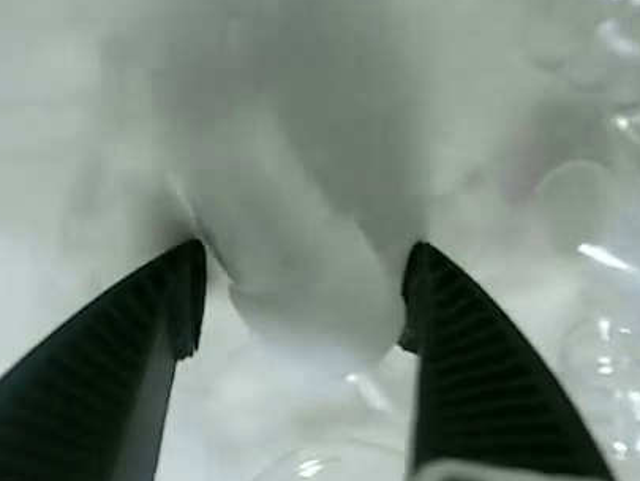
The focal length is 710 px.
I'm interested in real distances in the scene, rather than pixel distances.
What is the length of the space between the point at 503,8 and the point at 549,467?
6.9cm

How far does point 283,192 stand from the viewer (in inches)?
4.86

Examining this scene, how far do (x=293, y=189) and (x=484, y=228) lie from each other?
39mm

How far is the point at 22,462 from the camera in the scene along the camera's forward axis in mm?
84

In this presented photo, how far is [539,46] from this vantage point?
0.392 ft

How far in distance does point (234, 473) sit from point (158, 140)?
0.267 ft

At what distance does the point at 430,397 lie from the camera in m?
0.097

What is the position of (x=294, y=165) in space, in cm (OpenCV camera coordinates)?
(-0.4, -1.3, 12.2)

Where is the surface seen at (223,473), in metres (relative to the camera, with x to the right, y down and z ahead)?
(-0.021, 0.051, 0.159)

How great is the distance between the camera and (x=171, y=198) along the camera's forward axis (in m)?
0.122

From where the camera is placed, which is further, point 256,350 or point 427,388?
point 256,350

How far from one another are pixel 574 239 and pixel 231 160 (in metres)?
0.070

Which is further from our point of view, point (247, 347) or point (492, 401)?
point (247, 347)

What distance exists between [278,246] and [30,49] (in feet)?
0.173

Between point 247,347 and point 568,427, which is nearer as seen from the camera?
point 568,427

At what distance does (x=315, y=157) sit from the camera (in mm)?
122

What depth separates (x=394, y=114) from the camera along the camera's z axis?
0.121 m

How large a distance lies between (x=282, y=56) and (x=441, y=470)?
0.213 feet

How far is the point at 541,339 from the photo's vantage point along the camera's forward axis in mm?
156

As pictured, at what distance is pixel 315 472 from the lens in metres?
0.164

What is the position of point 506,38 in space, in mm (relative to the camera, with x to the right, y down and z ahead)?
(31, -33, 118)
